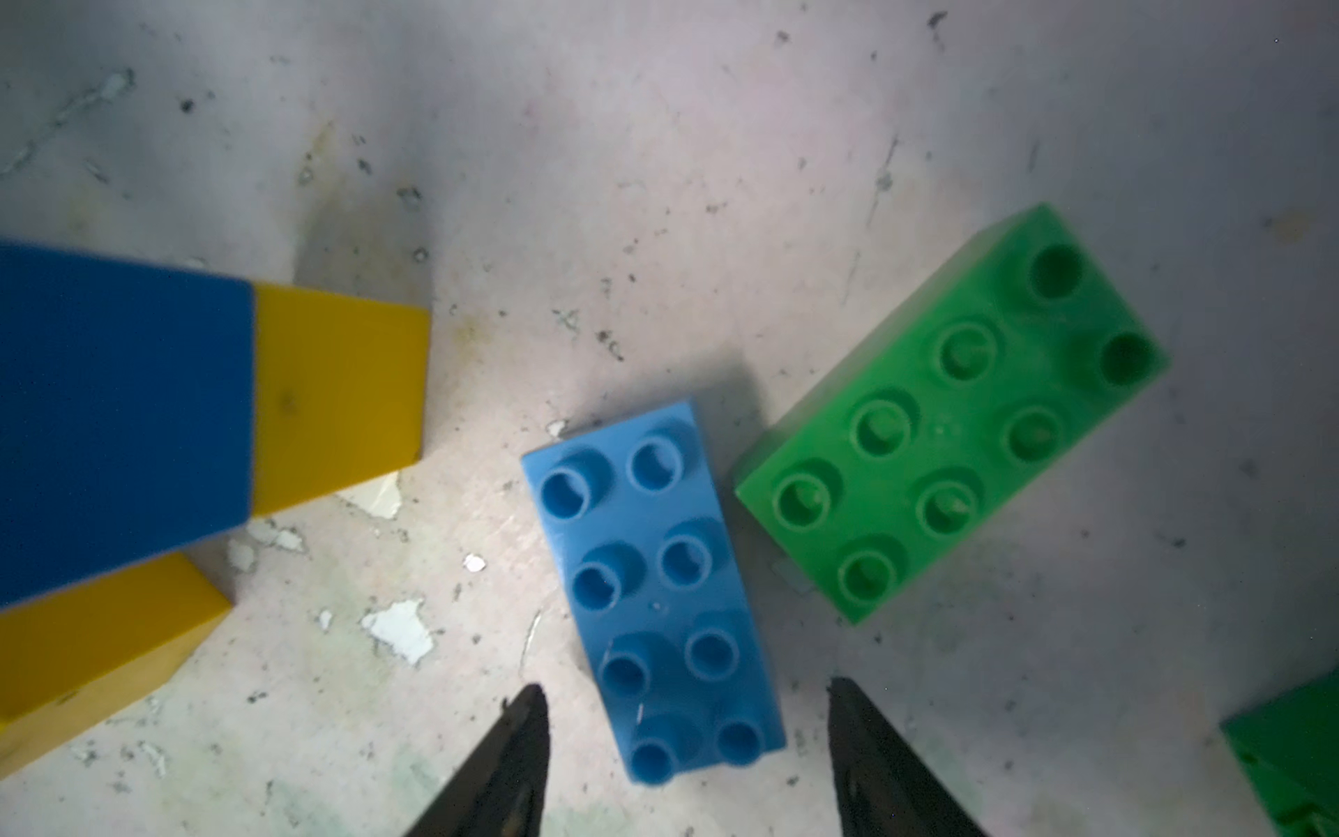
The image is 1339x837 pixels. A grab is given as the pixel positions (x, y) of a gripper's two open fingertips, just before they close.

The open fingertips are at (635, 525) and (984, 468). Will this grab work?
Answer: No

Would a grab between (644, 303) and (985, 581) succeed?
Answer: Yes

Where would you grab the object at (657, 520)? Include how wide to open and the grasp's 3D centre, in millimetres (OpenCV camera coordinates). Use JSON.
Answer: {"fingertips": [[762, 335], [879, 630]], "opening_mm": 61, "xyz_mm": [29, 10, 95]}

